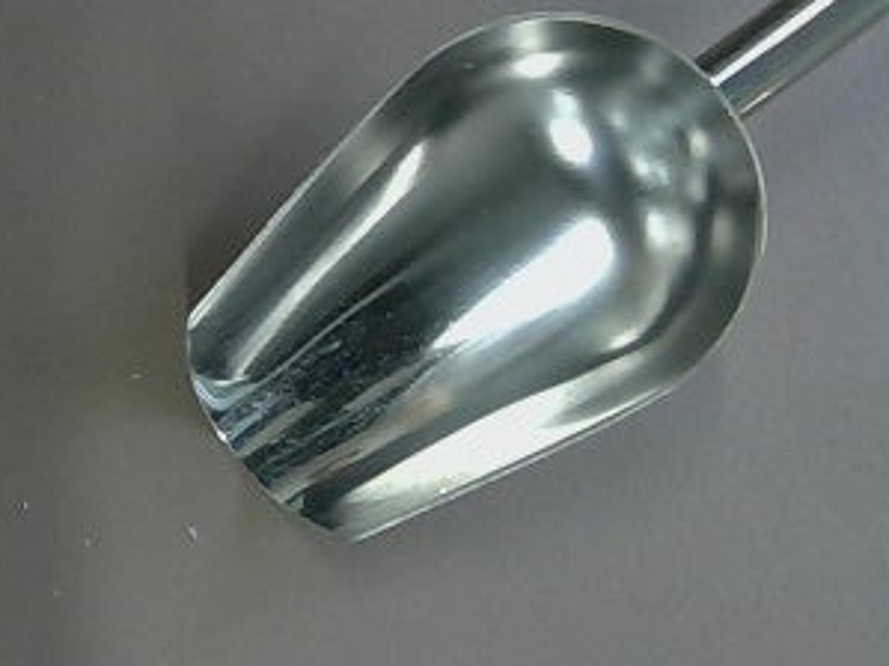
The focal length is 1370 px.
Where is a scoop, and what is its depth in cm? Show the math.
Pixel: (486, 280)
Edges: (527, 19), (753, 268)
Span in pixels = sqrt((753 - 527)^2 + (268 - 19)^2) = 336 px
Actual span: about 7.9 cm
Distance = focal length * actual span / span in pixels = 1370 * 7.9 / 336 = 32.2 cm
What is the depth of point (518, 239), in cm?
33.8
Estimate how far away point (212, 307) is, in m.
0.343
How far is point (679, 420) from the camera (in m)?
0.360
